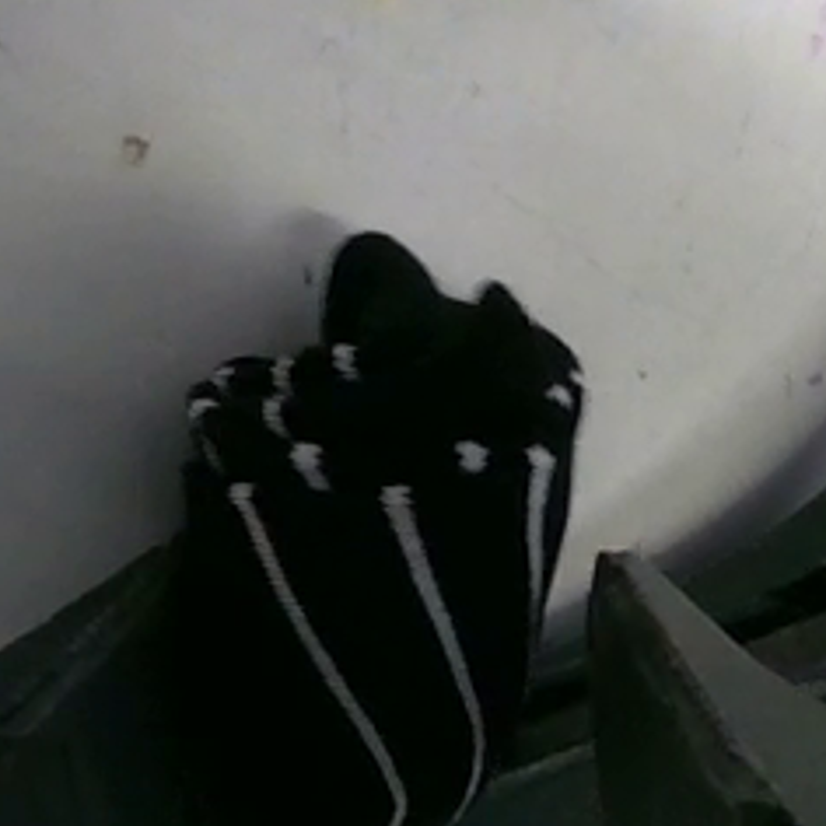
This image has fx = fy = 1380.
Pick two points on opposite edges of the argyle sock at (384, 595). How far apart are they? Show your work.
Actual span: about 3.6 cm
Edge pixels: (181, 582), (541, 606)
Apparent span = sqrt((541 - 181)^2 + (606 - 582)^2) = 361 px
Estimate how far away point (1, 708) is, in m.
0.096
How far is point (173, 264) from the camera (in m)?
0.136
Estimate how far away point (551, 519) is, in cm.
13.4
